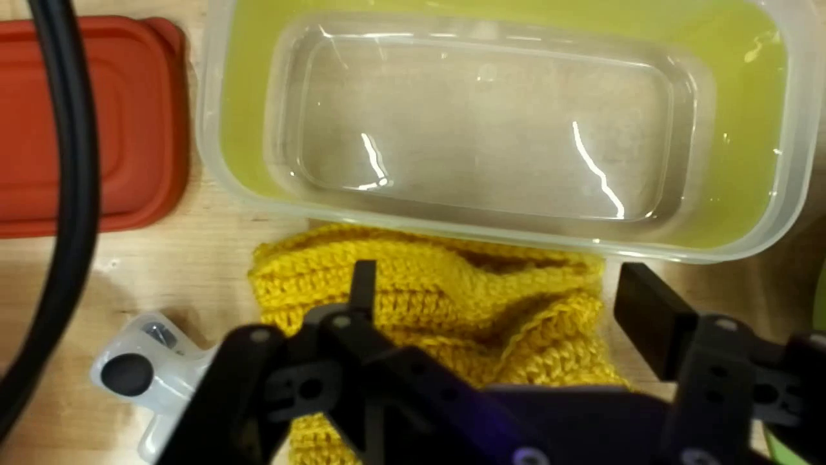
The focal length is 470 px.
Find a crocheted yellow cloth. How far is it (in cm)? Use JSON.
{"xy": [425, 309], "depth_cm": 22.4}
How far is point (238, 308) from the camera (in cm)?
26.5
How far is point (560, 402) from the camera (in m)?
0.093
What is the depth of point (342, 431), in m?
0.111
